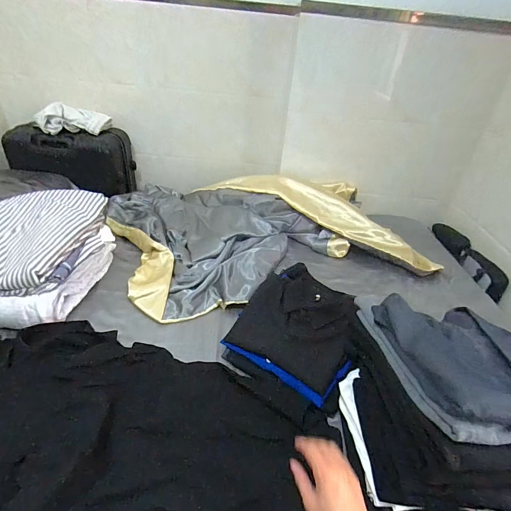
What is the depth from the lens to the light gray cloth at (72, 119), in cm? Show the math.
Edges: (32, 119), (112, 120)
True span parallel to the image plane ≈ 32.9 cm
Span in the image = sqrt((112 - 32)^2 + (120 - 119)^2) = 80 px
Focal length ≈ 320 px
Distance = focal length * true span / span in the image = 320 * 32.9 / 80 = 131.6 cm
